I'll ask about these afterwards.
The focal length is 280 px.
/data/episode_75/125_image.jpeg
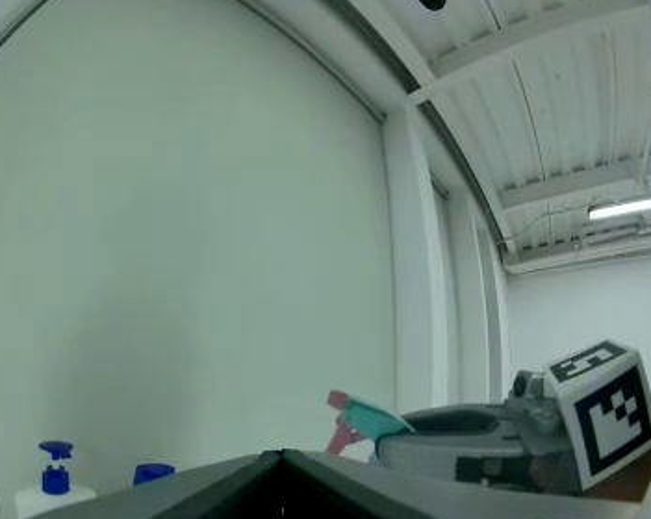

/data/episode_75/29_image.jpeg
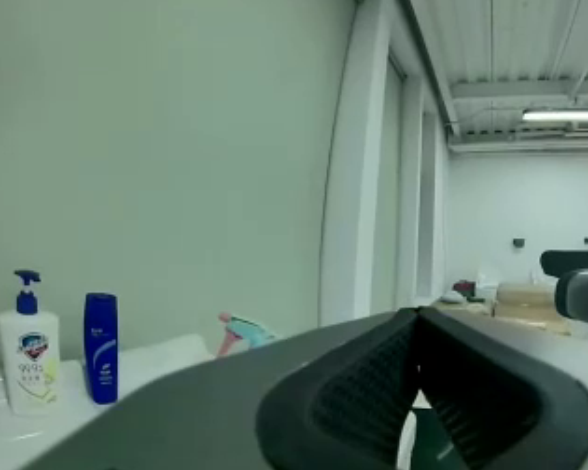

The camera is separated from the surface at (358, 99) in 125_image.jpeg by 61.6 inches.
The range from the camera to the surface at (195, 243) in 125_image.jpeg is 22.8 inches.
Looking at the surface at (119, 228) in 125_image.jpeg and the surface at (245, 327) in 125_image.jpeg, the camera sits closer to the surface at (119, 228) in 125_image.jpeg.
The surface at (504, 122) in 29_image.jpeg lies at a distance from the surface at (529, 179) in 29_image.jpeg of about 39.7 inches.
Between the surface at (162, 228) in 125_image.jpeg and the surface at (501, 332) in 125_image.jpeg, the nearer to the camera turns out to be the surface at (162, 228) in 125_image.jpeg.
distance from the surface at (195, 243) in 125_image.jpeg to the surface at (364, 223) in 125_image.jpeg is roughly 30.7 inches
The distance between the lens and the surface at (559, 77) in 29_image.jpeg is 70.6 inches.
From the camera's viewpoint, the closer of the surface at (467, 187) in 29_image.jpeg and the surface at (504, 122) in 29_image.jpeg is the surface at (504, 122) in 29_image.jpeg.
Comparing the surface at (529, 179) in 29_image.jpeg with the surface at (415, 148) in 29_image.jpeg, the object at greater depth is the surface at (529, 179) in 29_image.jpeg.
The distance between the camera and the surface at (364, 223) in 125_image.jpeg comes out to 47.5 inches.
